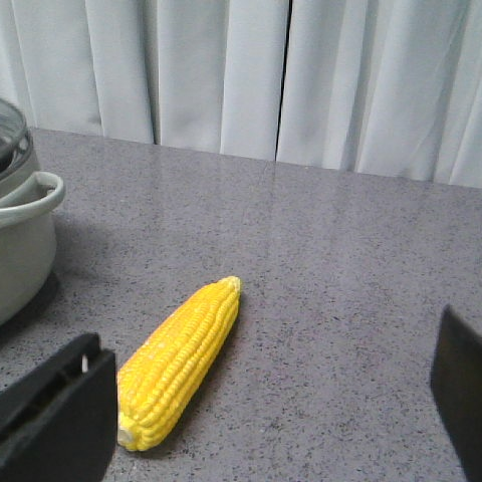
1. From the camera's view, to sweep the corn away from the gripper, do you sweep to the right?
no
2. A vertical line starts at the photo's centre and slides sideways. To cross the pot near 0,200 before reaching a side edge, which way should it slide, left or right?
left
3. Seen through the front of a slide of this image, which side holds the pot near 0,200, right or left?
left
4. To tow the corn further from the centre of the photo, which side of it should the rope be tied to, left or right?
left
